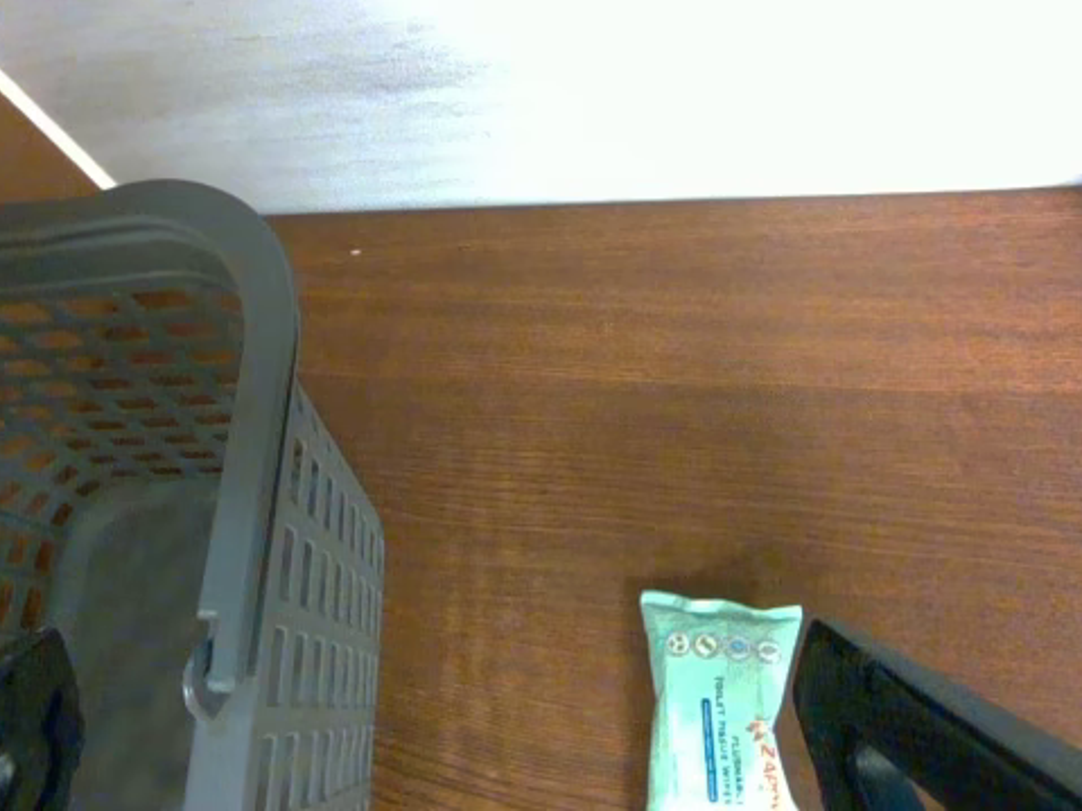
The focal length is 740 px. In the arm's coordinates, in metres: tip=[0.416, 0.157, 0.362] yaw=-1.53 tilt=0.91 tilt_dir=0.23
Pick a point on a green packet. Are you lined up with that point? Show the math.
Green packet: at (721, 642)
Spot straight below the gripper: (587, 726)
Offset right in the picture ≈ 0.076 m
Offset up in the picture ≈ 0.041 m
Picture right, in the arm's axes = (cos(yaw), sin(yaw)) = (cos(-1.53), sin(-1.53)) = (0.041, -0.999)
Picture up, in the arm's axes = (-sin(yaw), cos(yaw)) = (0.999, 0.041)
Move = offset right × picture right + offset up × picture up = 0.076 × (0.041, -0.999) + 0.041 × (0.999, 0.041) = (0.044, -0.074) m
New position = tip + move = (0.416, 0.157) + (0.044, -0.074) = (0.460, 0.083) m
Length of the move = √(0.044² + (-0.074)²) = 0.086 m
Lined up (within 0.02 m)? 0.086 ≥ 0.02, so no
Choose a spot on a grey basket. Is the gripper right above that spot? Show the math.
Grey basket: at (28, 450)
Spot straight below the gripper: (587, 726)
Offset right in the picture ≈ -0.332 m
Offset up in the picture ≈ 0.155 m
Picture right, in the arm's axes = (cos(yaw), sin(yaw)) = (cos(-1.53), sin(-1.53)) = (0.041, -0.999)
Picture up, in the arm's axes = (-sin(yaw), cos(yaw)) = (0.999, 0.041)
Move = offset right × picture right + offset up × picture up = -0.332 × (0.041, -0.999) + 0.155 × (0.999, 0.041) = (0.141, 0.338) m
New position = tip + move = (0.416, 0.157) + (0.141, 0.338) = (0.557, 0.495) m
Length of the move = √(0.141² + 0.338²) = 0.366 m
Lined up (within 0.02 m)? 0.366 ≥ 0.02, so no
